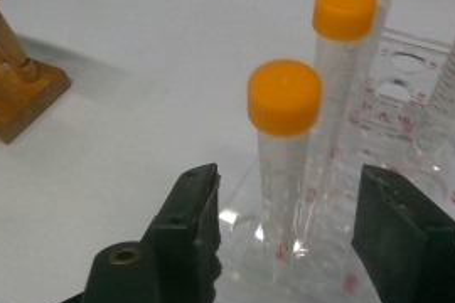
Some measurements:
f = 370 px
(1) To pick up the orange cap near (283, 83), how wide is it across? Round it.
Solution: 2 centimeters
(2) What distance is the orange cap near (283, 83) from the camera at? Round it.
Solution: 10 centimeters
